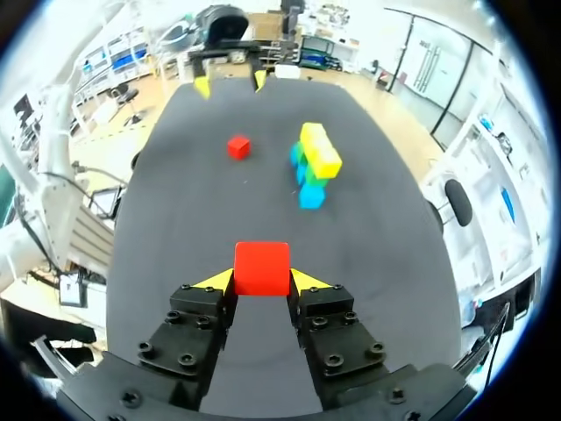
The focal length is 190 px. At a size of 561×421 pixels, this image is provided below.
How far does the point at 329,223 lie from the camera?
29.0cm

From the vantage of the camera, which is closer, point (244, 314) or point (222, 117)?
point (244, 314)

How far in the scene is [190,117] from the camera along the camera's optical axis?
424mm

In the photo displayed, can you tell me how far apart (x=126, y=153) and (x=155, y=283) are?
1800 mm

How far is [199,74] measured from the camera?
0.23 meters

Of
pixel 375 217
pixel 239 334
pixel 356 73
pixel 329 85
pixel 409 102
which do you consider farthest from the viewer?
pixel 356 73

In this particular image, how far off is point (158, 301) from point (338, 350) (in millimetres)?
250

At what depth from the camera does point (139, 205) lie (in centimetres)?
27.6

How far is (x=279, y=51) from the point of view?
93.52 inches

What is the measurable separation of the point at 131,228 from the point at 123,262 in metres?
0.06

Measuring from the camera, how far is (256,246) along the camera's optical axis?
0.318 ft

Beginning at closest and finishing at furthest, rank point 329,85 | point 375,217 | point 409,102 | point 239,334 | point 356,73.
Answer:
point 239,334 < point 375,217 < point 329,85 < point 409,102 < point 356,73

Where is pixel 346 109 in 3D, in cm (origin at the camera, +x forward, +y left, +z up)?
(52.1, -26.0, 31.8)

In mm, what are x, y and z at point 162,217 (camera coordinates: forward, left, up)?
(269, 174, -22)

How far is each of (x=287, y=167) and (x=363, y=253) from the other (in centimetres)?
20.7

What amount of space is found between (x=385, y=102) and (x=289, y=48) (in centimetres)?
209.3

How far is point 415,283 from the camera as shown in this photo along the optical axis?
0.23 m

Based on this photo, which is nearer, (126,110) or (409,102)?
(126,110)

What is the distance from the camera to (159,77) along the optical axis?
2531 mm

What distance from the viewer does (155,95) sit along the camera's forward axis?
2053 millimetres

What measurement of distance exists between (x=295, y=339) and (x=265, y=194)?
22.9 centimetres

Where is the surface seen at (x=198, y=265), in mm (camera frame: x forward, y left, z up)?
(236, 98, -85)

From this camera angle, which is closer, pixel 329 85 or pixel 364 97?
pixel 329 85
